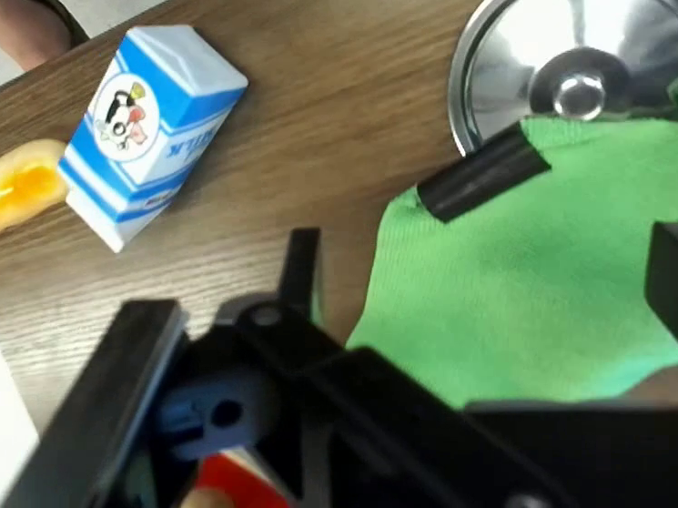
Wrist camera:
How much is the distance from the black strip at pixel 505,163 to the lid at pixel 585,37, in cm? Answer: Estimated: 5.4 centimetres.
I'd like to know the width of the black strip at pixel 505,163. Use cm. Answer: Probably around 1.9 centimetres.
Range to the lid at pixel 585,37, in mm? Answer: Maybe 245 millimetres.
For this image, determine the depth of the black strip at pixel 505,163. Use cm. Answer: Close to 25.4 centimetres.
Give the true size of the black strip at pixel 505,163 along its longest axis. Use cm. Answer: It's 4.9 centimetres long.
